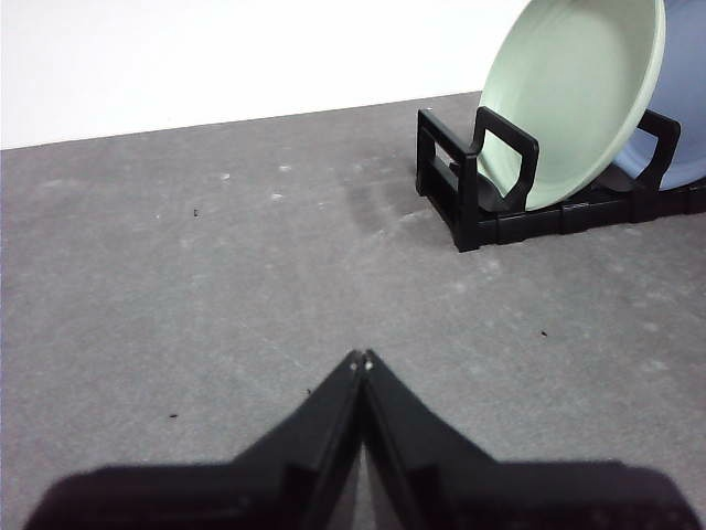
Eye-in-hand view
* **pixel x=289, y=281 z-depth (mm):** 366
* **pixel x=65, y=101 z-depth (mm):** 637
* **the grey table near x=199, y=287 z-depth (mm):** 363
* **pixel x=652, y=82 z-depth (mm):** 324
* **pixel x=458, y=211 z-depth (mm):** 385
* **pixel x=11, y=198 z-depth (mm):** 509
